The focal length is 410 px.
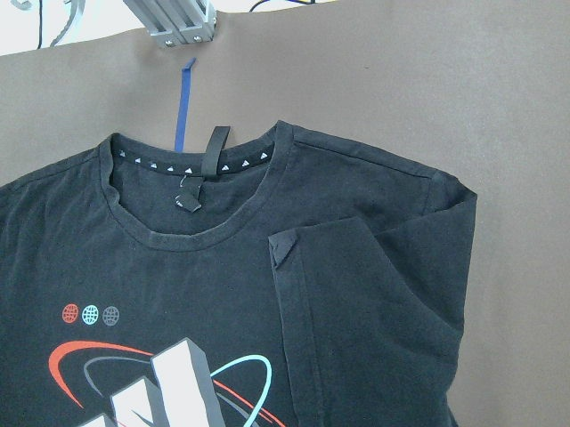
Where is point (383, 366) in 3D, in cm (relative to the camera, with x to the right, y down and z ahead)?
(6.9, 11.0, 29.3)

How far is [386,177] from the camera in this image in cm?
34.7

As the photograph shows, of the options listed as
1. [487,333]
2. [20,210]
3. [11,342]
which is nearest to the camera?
[487,333]

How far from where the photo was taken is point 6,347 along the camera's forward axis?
15.47 inches

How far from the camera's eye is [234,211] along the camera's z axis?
37.8 cm

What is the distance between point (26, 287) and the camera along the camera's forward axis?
40.8 centimetres

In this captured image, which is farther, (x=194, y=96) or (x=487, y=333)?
(x=194, y=96)

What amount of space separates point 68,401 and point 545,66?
504mm

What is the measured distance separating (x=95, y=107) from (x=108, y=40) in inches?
3.31

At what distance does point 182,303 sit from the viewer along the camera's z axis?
368 mm

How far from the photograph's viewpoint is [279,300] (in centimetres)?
34.2

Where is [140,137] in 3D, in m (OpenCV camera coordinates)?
(-0.152, -0.078, 0.429)

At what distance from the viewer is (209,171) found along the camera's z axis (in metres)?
0.39

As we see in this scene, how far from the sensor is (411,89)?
367 millimetres

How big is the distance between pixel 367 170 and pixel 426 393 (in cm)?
17.8

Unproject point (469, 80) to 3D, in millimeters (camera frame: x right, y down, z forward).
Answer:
(158, -114, 355)

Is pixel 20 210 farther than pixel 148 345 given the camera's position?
Yes

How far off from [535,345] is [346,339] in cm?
13.3

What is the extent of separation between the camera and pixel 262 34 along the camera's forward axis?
0.42 m

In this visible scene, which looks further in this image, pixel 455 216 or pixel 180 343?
pixel 180 343

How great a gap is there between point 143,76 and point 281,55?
0.509ft

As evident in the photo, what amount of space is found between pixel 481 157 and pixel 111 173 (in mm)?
350

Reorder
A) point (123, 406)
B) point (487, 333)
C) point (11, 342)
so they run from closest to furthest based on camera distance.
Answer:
point (487, 333)
point (123, 406)
point (11, 342)
